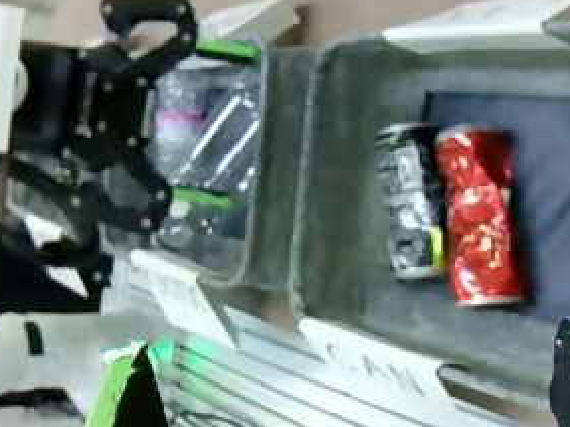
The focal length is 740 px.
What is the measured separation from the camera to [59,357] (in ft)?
3.335

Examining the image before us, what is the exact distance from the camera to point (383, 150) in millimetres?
558

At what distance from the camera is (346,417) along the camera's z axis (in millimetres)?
762

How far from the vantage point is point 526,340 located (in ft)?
1.587

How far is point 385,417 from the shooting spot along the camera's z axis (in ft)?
2.363

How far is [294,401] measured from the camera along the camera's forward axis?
0.833 metres

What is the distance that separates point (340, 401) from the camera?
2.524ft

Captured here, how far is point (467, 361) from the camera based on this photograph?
496 millimetres
